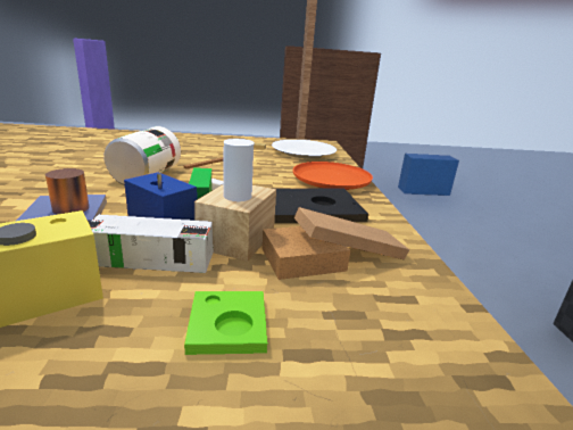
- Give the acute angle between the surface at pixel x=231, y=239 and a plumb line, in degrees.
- 0 degrees
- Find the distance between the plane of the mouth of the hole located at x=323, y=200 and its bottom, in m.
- 0.009 m
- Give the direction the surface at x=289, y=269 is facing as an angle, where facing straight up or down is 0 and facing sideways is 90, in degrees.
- 90 degrees
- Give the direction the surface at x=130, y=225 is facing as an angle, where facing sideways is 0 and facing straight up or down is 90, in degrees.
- 90 degrees
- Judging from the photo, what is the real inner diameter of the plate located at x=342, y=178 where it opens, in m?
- 0.136 m
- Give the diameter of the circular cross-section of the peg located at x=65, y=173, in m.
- 0.039 m
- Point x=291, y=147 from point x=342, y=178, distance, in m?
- 0.229 m
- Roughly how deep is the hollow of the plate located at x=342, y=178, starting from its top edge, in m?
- 0.011 m
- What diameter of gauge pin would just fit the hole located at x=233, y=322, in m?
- 0.029 m
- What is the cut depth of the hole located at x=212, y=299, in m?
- 0.004 m
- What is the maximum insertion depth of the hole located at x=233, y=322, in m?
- 0.007 m
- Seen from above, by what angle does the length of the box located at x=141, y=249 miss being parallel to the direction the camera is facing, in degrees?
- 88 degrees
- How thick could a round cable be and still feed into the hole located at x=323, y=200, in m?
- 0.036 m
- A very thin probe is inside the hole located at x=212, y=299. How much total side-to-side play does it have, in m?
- 0.012 m
